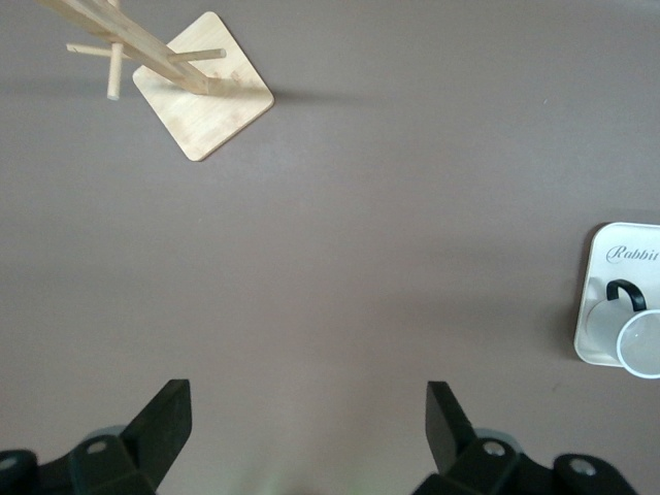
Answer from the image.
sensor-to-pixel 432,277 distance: 62.0 cm
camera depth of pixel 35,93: 61.2 cm
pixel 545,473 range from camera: 10.1 cm
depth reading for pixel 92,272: 65.0 cm
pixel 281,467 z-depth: 68.4 cm
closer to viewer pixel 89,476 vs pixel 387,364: Pixel 89,476
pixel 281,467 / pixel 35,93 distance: 72.2 cm
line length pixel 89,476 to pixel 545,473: 11.1 cm
